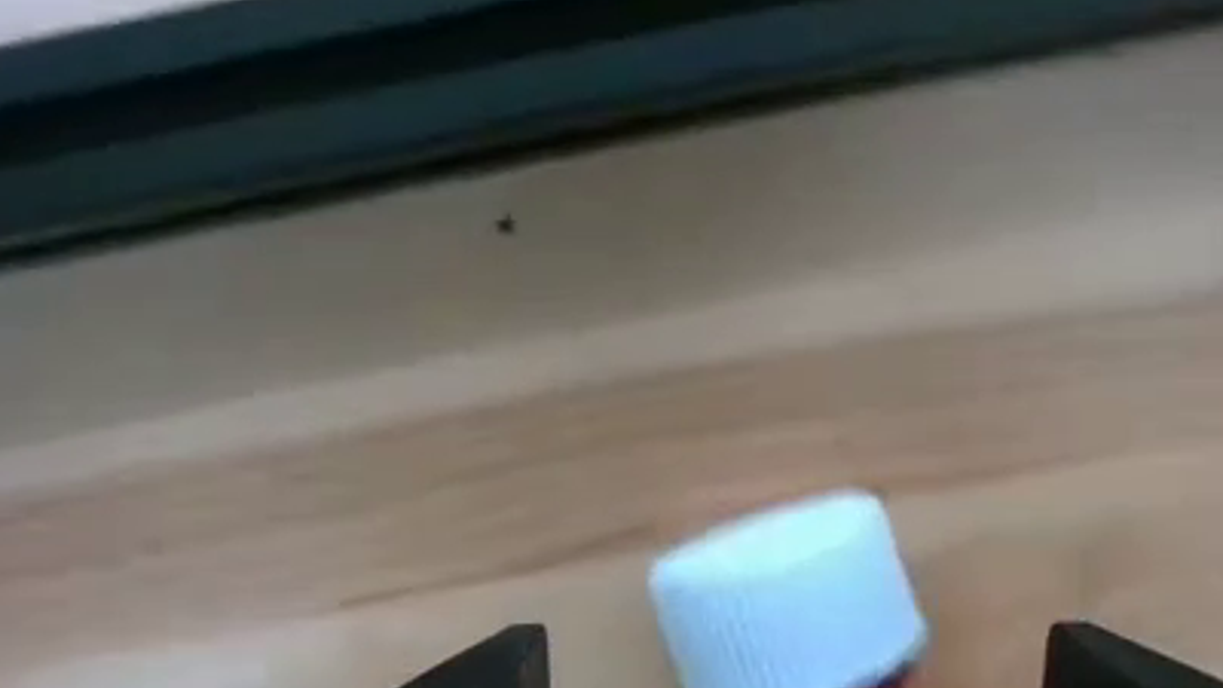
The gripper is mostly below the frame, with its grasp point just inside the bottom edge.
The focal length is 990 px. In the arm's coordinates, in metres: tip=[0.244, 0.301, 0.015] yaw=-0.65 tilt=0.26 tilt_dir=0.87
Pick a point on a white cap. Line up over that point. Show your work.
White cap: at (790, 613)
Going straight down, the gripper lands at: (800, 643)
Offset right in the picture ≈ -0.002 m
Offset up in the picture ≈ 0.004 m
Picture right, in the arm's axes = (cos(yaw), sin(yaw)) = (cos(-0.65), sin(-0.65)) = (0.796, -0.605)
Picture up, in the arm's axes = (-sin(yaw), cos(yaw)) = (0.605, 0.796)
Move = offset right × picture right + offset up × picture up = -0.002 × (0.796, -0.605) + 0.004 × (0.605, 0.796) = (0.001, 0.004) m
Goal = tip + move = (0.244, 0.301) + (0.001, 0.004) = (0.245, 0.305) m
Distance to move = √(0.001² + 0.004²) = 0.004 m
Already lined up (within 0.02 m)? 0.004 < 0.02, so yes
